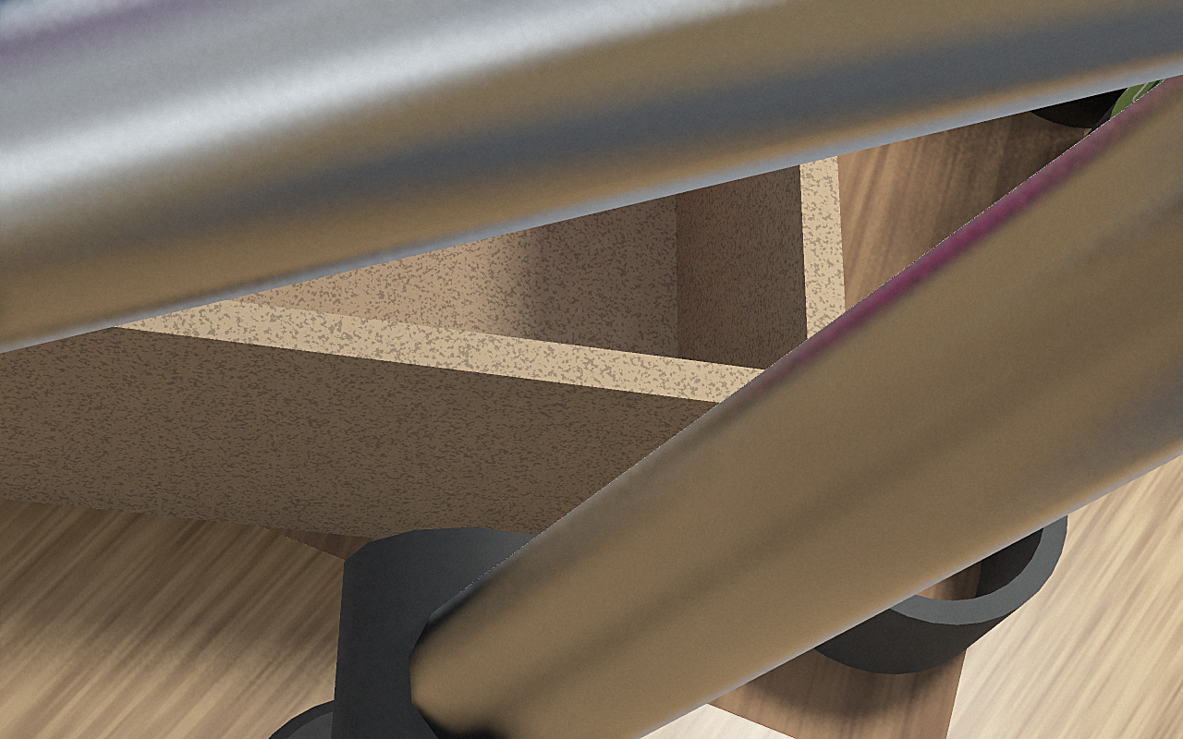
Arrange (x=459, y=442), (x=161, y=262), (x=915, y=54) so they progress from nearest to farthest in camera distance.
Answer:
(x=915, y=54), (x=161, y=262), (x=459, y=442)

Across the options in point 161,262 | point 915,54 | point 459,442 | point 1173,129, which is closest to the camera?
point 915,54

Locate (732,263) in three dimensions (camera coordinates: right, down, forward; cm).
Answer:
(4.4, -3.3, 68.0)

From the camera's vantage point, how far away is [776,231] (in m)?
0.641

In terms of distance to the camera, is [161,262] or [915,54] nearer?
[915,54]

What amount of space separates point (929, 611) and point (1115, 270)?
0.376 metres

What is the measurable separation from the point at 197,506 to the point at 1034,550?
0.840 feet

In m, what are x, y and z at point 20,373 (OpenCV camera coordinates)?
(-0.149, 0.001, 0.573)

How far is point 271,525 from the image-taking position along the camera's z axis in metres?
0.664

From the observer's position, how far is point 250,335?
55.8 centimetres

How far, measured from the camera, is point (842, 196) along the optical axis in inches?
30.60

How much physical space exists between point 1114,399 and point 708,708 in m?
0.389

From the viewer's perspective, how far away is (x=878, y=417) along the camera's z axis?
337 millimetres

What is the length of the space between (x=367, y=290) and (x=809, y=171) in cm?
15.9

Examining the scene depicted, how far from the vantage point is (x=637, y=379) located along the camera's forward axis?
22.94 inches

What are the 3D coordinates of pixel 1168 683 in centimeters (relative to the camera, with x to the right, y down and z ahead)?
(19.1, 10.4, 72.7)

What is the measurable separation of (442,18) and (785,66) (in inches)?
1.32

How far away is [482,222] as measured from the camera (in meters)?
0.231

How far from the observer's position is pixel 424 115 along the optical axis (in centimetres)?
21.7

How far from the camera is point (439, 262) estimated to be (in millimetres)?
718
